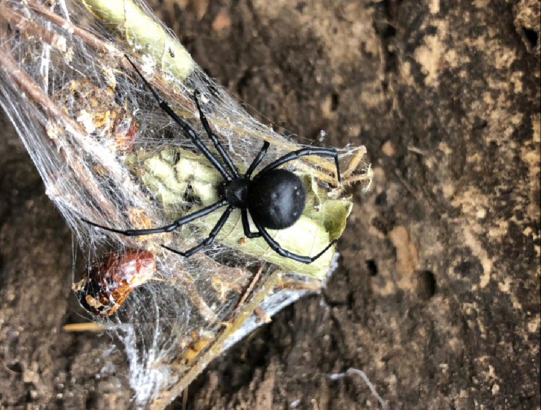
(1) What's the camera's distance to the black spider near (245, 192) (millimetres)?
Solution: 97 millimetres
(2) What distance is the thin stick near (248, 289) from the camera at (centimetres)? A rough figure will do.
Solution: 10 centimetres
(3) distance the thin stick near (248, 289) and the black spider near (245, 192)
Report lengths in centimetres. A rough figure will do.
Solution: 2 centimetres
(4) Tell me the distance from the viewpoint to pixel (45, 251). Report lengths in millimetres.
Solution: 104 millimetres
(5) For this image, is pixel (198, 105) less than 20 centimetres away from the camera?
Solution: Yes
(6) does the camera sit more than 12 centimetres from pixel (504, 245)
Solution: No
